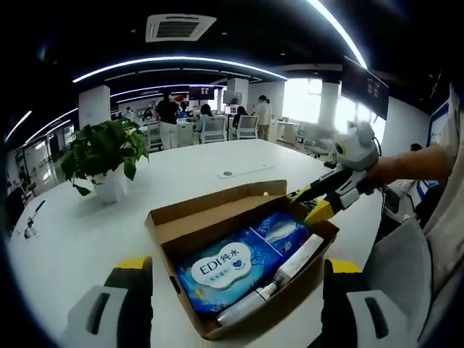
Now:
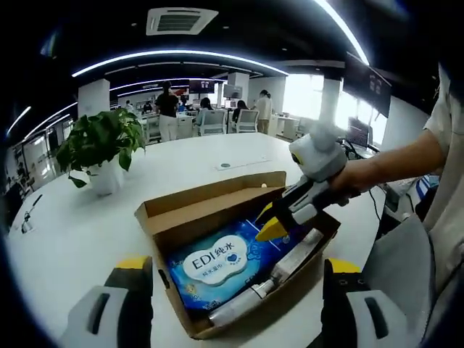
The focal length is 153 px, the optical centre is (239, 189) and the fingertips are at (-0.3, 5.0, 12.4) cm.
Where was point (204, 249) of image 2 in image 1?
[210, 255]
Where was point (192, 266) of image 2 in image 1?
[200, 272]
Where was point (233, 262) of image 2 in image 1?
[238, 267]
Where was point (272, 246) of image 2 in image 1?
[275, 251]
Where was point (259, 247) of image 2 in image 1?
[262, 253]
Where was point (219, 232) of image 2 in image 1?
[224, 239]
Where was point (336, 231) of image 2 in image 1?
[335, 236]
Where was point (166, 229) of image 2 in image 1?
[174, 238]
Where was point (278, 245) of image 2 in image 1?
[280, 251]
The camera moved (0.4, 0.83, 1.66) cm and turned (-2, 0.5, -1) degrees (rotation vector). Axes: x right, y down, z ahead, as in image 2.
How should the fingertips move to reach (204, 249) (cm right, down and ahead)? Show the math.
Match in image 1: (210, 255)
Lens distortion: small
Without the rotation = (210, 255) rotated by (2, -0.5, 1) degrees = (208, 248)
Disparity in x = 208 - 204 = 4 px, too small to triangulate
Depth by eye ≈ 24.1 cm
Right of the camera ≈ -6.0 cm
Down from the camera ≈ 10.1 cm
From the fingertips = (right, down, depth) - fingertips = (-6.0, 10.1, 24.1) - (-0.3, 5.0, 12.4) = (-5.7, 5.1, 11.7) cm
Between the fingers? no
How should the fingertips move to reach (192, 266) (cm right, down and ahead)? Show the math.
Match in image 1: (200, 272)
Lens distortion: too large to triangulate
Depth by eye ≈ 20.9 cm
Right of the camera ≈ -7.3 cm
Down from the camera ≈ 12.0 cm
From the fingertips = (right, down, depth) - fingertips = (-7.3, 12.0, 20.9) - (-0.3, 5.0, 12.4) = (-7.0, 7.0, 8.5) cm
Between the fingers? no
